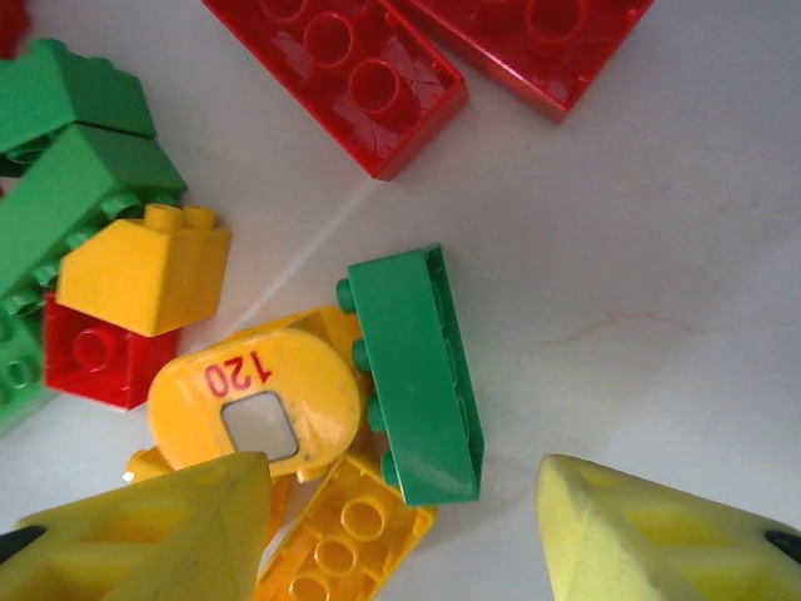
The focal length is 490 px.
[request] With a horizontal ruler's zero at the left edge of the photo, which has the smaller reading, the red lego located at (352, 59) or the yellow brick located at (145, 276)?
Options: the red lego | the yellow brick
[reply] the yellow brick
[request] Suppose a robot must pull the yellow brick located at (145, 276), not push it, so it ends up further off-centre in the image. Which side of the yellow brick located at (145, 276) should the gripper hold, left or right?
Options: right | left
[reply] left
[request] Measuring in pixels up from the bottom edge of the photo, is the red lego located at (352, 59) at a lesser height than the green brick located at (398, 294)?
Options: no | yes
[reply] no
